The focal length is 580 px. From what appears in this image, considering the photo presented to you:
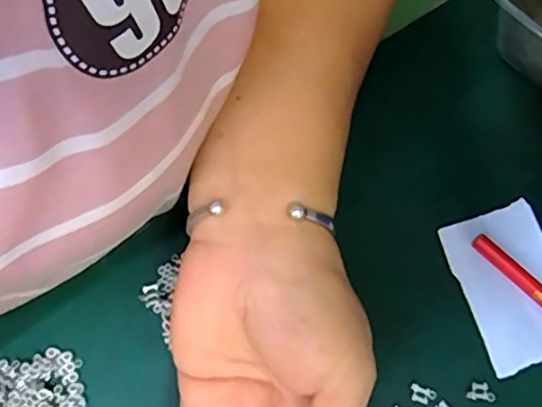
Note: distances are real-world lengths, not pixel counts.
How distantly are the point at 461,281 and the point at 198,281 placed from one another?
0.478 feet

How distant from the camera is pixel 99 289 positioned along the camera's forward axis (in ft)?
0.990

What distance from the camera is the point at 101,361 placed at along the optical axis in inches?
11.52

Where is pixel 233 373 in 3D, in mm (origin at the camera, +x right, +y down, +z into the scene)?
(-14, 66, 241)

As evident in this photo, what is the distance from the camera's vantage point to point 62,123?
17.2 cm

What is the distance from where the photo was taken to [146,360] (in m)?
0.291

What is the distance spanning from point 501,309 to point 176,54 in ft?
0.685

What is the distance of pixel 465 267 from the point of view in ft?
0.987

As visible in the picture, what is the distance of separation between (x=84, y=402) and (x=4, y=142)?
156 mm

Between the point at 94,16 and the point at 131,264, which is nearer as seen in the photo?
the point at 94,16

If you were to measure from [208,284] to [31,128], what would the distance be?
86 mm

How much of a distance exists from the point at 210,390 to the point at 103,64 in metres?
0.139

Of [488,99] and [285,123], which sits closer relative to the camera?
[285,123]

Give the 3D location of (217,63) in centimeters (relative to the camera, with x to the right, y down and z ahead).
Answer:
(-1.9, -5.2, 21.0)

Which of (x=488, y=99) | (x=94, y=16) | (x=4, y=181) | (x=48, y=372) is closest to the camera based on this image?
(x=94, y=16)

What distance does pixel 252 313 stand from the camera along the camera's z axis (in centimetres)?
21.7

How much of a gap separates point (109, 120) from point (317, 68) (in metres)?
0.097

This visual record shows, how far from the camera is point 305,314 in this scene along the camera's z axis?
8.26 inches

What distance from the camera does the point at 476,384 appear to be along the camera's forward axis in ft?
0.930

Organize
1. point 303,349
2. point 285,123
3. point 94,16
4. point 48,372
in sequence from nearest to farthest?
1. point 94,16
2. point 303,349
3. point 285,123
4. point 48,372

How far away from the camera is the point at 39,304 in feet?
0.983

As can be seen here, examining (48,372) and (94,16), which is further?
(48,372)

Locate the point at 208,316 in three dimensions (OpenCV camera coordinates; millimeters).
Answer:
(-23, 41, 225)
